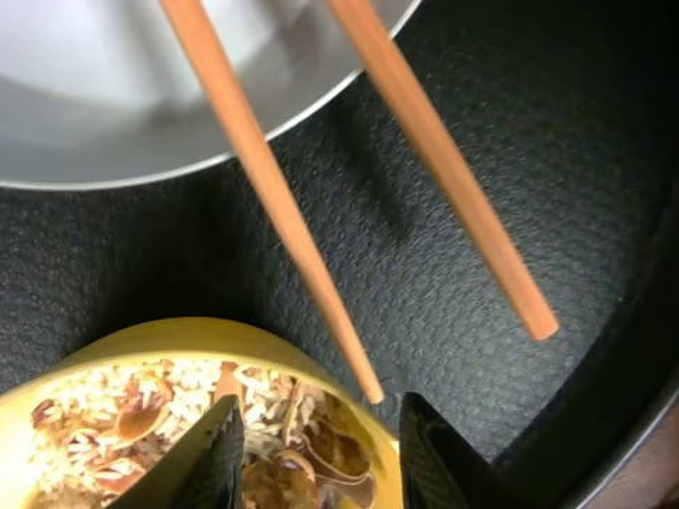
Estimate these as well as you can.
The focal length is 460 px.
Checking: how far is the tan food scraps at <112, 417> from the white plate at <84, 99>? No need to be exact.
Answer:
Straight line: 8 centimetres.
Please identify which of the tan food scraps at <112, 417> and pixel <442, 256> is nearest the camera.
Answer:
The tan food scraps at <112, 417> is closer to the camera.
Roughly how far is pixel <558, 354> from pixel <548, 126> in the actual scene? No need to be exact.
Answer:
About 8 centimetres, straight-line.
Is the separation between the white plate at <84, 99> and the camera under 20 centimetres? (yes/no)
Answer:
yes
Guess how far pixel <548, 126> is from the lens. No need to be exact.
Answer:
Pixel <548, 126> sits about 14 centimetres away.
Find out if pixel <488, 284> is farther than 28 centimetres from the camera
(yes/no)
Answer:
no
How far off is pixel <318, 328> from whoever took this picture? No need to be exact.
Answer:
14 centimetres, roughly.
